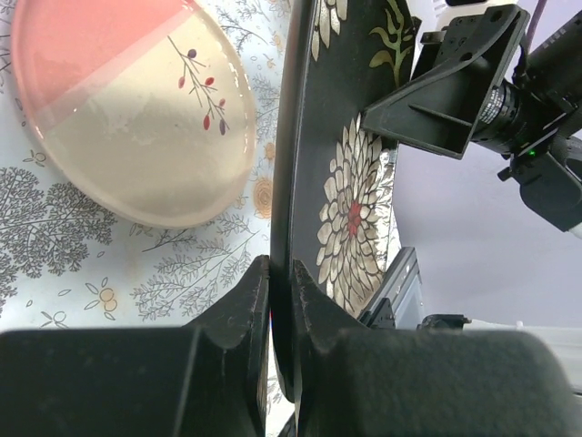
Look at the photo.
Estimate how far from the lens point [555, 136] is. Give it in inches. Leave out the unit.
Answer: 11.7
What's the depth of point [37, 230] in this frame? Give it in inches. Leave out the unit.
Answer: 8.4
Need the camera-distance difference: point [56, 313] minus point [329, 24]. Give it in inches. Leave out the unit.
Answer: 2.7
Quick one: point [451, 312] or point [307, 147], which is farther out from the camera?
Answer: point [451, 312]
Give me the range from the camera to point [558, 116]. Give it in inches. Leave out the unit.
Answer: 11.9
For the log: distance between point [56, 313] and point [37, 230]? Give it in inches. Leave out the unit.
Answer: 2.1
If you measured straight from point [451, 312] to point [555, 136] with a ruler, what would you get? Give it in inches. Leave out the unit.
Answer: 23.4
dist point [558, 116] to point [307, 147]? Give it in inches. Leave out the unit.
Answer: 10.7
